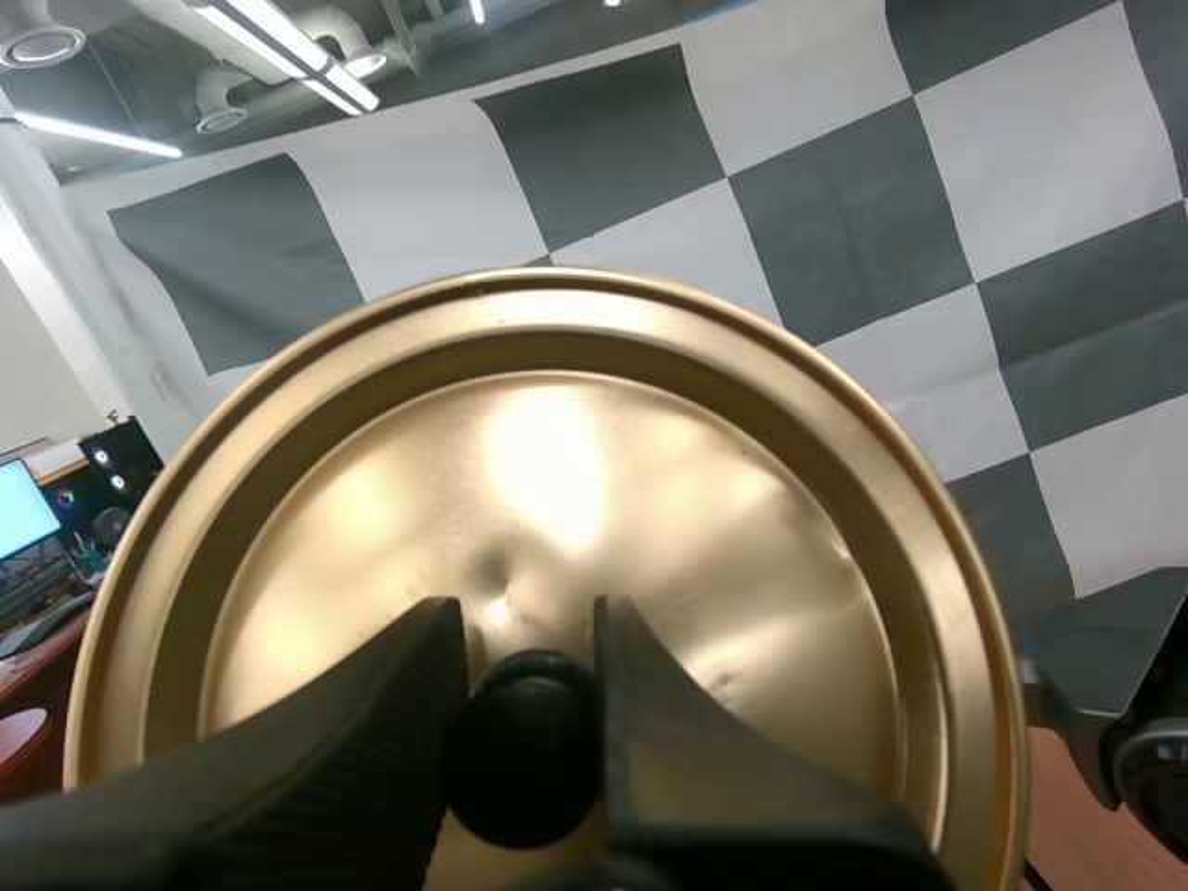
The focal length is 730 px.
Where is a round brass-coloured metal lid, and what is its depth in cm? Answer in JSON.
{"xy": [522, 444], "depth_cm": 15.6}
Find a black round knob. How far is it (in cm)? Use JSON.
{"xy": [526, 741], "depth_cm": 11.4}
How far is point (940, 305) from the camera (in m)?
0.600
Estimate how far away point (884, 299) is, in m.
0.604
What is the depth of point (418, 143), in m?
0.571
